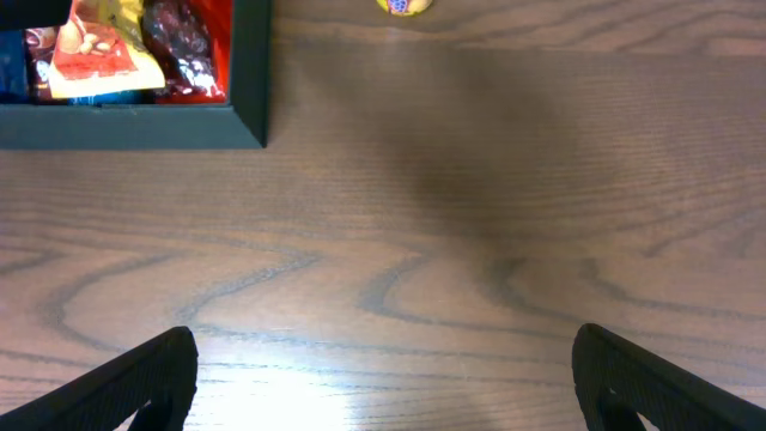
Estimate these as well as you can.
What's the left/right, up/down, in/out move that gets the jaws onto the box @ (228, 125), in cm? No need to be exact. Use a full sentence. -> The displacement from the fingertips to the box @ (228, 125) in the end-effector frame is 10 centimetres to the left, 2 centimetres up and 19 centimetres forward.
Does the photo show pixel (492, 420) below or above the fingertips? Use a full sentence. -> Pixel (492, 420) appears below the fingertips in the photo.
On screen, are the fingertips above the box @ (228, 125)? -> No.
